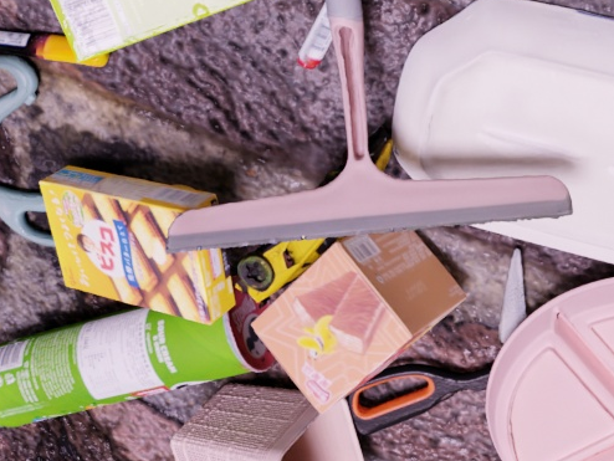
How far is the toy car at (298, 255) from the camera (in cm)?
76.1
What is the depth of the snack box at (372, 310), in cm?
76.1
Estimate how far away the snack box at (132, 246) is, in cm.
78.7
